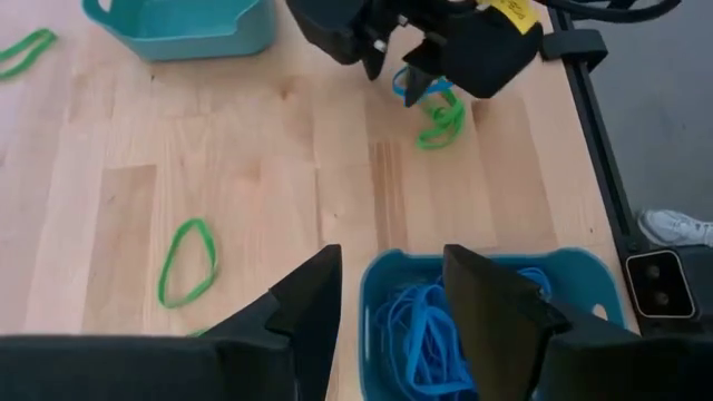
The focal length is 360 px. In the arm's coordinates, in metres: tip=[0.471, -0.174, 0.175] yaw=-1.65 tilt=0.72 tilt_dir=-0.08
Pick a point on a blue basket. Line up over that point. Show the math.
Blue basket: pixel (575, 292)
Going straight down, the gripper lands at: (377, 309)
Gap right in the image ≈ 0.134 m
Gap up in the image ≈ 0.009 m
Image right, in the arm's axes = (cos(yaw), sin(yaw)) = (cos(-1.65), sin(-1.65)) = (-0.079, -0.997)
Image up, in the arm's axes = (-sin(yaw), cos(yaw)) = (0.997, -0.079)
Move = gap right × image right + gap up × image up = 0.134 × (-0.079, -0.997) + 0.009 × (0.997, -0.079) = (-0.002, -0.134) m
New position = tip + move = (0.471, -0.174) + (-0.002, -0.134) = (0.469, -0.308) m
Length of the move = √((-0.002)² + (-0.134)²) = 0.134 m
Lined up to begin with (within 0.02 m)? 0.134 ≥ 0.02, so no
